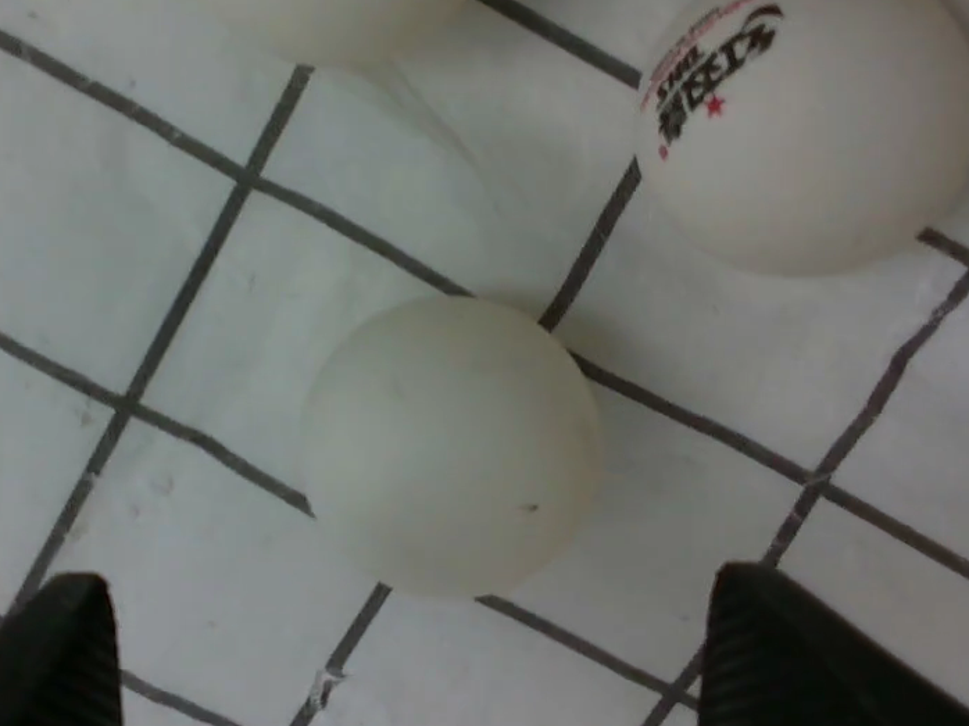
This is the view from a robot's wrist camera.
[request] Can you tell whether the plain ball at pixel (450, 464) is broader than 0.02 metres?
[reply] Yes.
[request] How far is the plain ball at pixel (450, 464) from me, looking through this camera, in m? Answer in a sentence.
[reply] The plain ball at pixel (450, 464) has a depth from the camera of 0.155 metres.
